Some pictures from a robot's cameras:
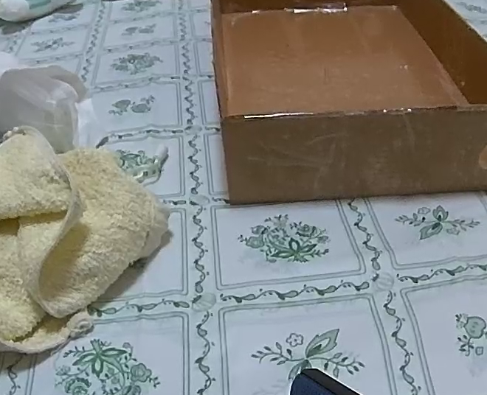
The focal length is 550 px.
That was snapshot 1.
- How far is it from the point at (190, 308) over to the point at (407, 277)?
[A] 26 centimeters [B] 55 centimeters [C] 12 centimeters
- C
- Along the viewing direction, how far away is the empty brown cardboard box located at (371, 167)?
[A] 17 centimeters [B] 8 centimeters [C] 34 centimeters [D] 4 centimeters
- C
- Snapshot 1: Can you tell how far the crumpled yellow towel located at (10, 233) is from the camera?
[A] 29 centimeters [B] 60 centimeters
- A
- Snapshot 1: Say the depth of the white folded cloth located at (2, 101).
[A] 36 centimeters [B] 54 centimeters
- A
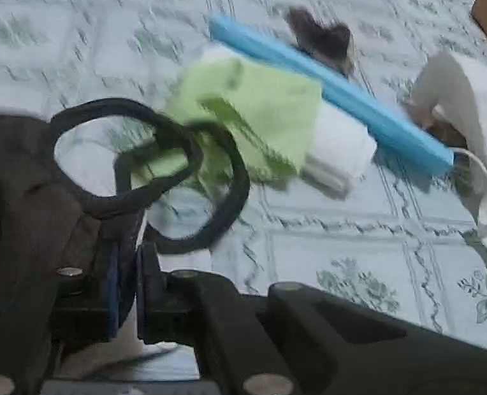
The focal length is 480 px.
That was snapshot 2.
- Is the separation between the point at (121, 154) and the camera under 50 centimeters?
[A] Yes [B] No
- A
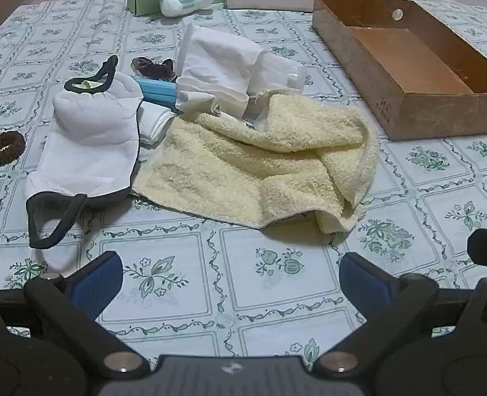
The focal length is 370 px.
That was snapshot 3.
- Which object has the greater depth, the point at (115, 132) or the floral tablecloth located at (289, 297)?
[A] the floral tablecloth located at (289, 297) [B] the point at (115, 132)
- B
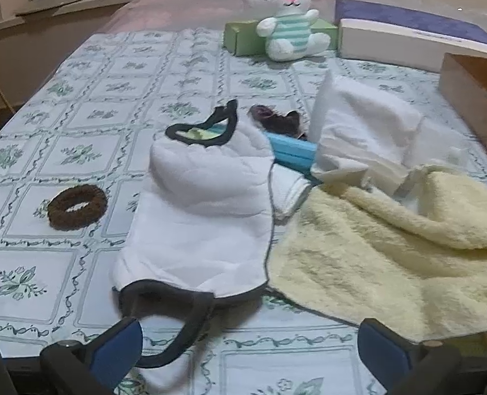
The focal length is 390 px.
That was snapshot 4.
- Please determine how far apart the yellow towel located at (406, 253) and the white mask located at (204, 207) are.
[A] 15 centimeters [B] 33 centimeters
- A
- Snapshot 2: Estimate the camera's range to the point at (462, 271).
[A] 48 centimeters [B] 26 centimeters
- B
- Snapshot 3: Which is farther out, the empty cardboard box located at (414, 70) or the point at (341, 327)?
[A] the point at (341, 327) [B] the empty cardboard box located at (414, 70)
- B
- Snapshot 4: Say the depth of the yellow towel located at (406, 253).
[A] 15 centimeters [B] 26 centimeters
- B
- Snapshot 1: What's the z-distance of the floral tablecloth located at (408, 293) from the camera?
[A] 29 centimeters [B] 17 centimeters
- A
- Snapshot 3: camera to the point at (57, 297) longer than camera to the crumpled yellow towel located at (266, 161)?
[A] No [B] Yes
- A
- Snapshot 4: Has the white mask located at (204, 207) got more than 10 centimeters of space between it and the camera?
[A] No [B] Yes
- B
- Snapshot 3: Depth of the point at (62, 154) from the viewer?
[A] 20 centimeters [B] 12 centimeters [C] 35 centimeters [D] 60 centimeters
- C
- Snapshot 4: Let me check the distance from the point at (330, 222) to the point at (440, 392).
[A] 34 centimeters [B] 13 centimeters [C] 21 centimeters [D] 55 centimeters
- C
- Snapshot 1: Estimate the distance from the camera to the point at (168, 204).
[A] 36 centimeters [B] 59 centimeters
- A
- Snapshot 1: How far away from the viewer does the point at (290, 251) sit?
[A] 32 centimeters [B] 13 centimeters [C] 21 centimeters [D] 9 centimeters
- A
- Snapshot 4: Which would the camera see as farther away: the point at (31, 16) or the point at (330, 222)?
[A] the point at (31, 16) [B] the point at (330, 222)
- A
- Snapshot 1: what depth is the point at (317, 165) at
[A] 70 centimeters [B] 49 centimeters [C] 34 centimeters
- C
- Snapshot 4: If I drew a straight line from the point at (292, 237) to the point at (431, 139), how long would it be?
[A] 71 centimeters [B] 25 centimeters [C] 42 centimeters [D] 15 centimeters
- D
